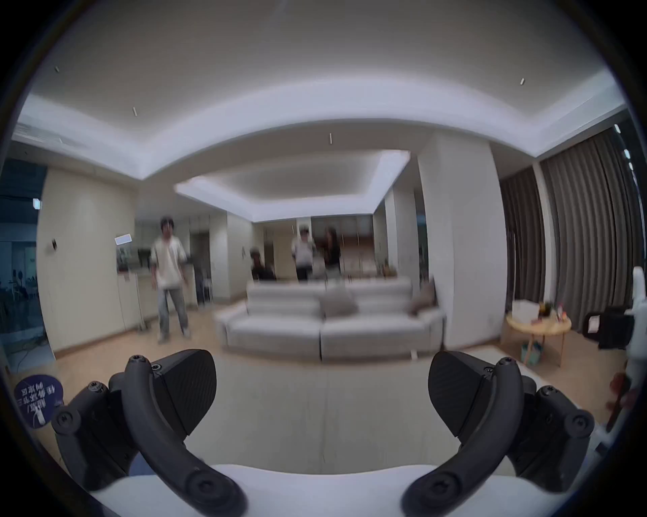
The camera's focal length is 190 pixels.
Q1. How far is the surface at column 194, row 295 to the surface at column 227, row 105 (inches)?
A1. ~159 inches

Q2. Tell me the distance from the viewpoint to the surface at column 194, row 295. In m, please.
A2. ~3.85 metres

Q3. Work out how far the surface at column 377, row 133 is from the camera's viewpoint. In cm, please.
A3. ~157 centimetres

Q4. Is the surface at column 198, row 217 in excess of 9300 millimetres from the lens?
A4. no

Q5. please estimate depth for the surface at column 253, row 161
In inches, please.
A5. ~77 inches

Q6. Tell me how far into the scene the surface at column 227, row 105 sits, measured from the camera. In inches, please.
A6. ~53 inches

